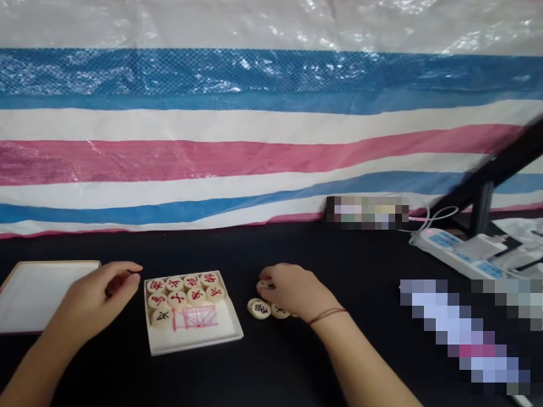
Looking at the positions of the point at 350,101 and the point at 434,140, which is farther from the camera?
the point at 434,140

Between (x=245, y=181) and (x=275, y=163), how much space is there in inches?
2.22

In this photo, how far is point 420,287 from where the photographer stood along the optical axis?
0.709 meters

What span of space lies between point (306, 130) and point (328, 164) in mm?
112

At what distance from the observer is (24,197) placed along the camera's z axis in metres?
0.282

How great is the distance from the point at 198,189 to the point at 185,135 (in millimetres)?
111

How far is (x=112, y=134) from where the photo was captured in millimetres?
278

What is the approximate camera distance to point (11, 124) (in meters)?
0.231

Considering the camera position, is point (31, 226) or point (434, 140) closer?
point (31, 226)

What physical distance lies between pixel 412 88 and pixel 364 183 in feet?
0.956

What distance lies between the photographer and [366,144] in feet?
1.442

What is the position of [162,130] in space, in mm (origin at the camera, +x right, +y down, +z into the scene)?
(-128, -116, 292)

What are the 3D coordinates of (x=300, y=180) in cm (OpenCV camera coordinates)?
(4.4, -5.1, 46.3)

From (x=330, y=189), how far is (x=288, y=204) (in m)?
0.089

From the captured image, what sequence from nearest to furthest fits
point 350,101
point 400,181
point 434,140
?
1. point 350,101
2. point 434,140
3. point 400,181

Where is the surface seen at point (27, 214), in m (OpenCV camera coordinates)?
(-0.362, 0.026, 0.325)

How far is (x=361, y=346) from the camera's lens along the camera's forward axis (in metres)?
0.325

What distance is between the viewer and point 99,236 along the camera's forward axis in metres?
0.507

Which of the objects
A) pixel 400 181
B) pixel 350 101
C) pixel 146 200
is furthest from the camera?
pixel 400 181

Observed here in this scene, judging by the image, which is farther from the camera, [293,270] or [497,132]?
[497,132]

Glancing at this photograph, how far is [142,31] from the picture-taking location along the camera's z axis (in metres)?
0.177

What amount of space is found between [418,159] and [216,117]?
420 mm

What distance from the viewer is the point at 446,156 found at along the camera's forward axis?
0.587m
